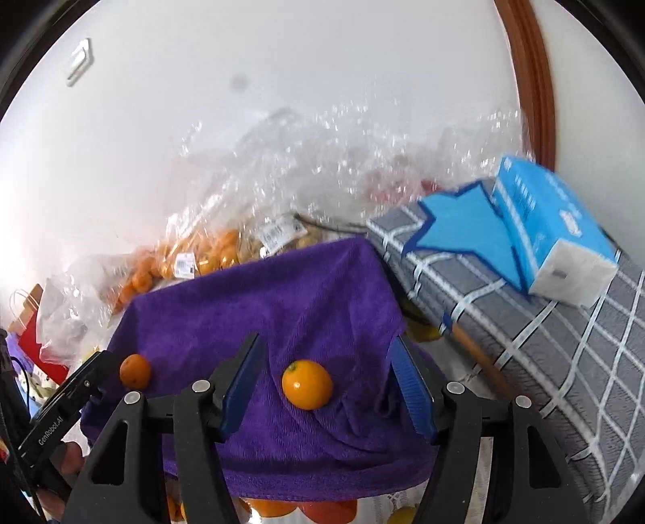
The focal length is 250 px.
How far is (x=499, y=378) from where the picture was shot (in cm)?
11.2

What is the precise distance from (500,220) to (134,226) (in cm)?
59.4

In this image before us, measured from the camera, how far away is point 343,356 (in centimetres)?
17.8

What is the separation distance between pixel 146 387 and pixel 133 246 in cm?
35.8

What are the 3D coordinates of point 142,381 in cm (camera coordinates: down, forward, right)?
(10.9, 18.5, -18.9)

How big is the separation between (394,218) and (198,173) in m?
0.31

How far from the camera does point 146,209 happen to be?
0.37 m

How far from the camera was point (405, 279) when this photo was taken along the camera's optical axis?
195mm

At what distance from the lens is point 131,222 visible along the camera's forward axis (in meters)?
0.38

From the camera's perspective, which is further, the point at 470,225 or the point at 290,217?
the point at 290,217

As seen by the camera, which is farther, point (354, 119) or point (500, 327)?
point (354, 119)

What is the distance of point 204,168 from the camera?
33.4 centimetres

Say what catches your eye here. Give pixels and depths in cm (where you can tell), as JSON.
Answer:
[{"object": "blue tissue pack", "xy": [556, 233]}, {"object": "grey checked cloth", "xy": [543, 342]}, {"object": "purple towel", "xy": [261, 289], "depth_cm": 25.7}, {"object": "smaller orange fruit", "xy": [307, 385], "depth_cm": 14.1}]

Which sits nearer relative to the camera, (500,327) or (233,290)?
(500,327)

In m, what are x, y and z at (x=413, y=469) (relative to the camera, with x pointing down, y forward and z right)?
(0.095, 0.088, 0.042)

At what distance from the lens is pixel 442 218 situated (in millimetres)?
209

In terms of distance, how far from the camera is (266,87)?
10.92 inches

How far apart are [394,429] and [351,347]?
7.4cm
